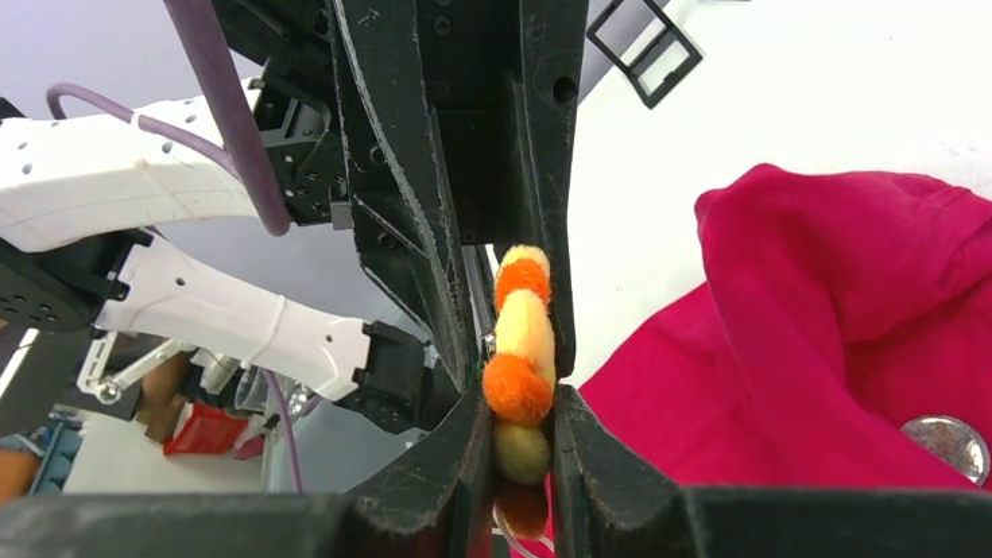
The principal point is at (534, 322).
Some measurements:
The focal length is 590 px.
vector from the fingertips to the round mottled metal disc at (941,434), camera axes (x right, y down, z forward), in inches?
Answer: (8.4, 1.6, 5.8)
